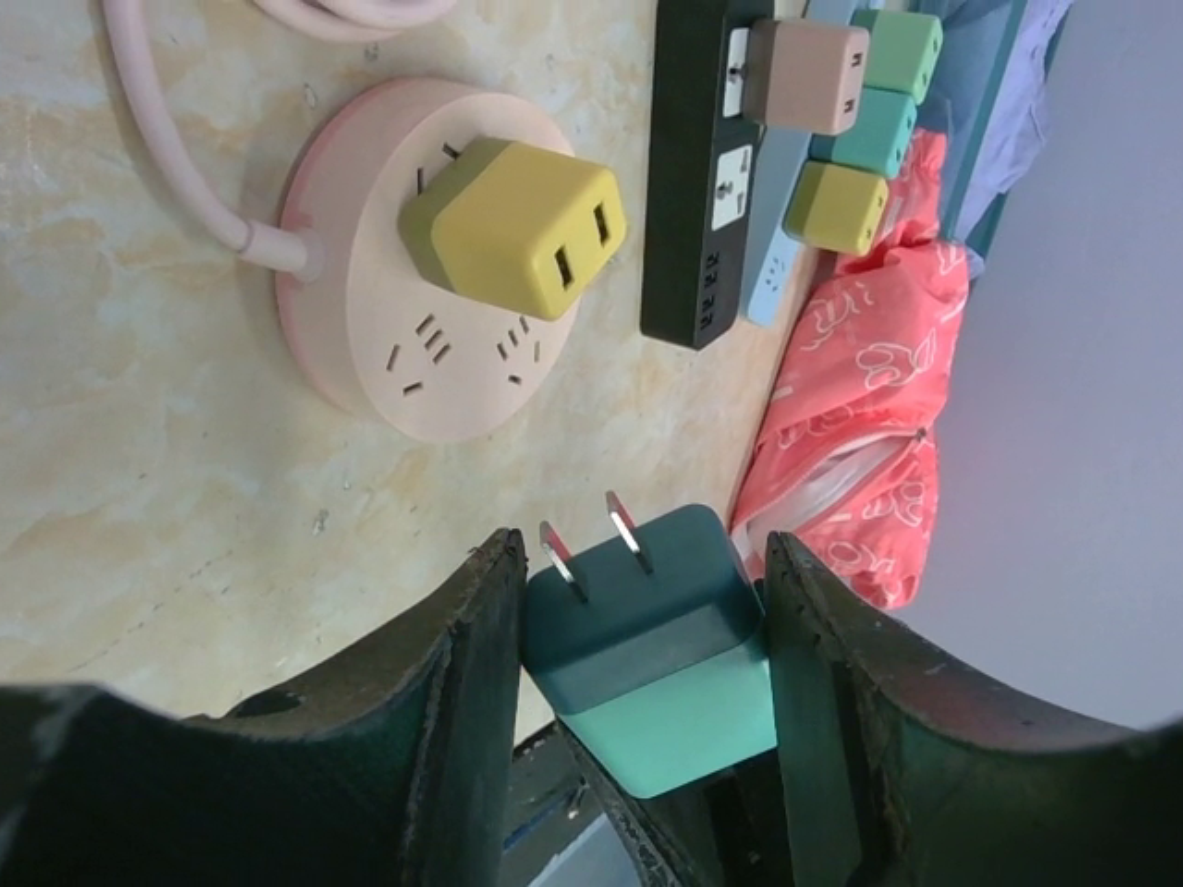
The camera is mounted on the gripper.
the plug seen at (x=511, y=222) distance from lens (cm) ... 19.6
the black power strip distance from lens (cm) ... 33.7
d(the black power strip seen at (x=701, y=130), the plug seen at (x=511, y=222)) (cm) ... 17.1
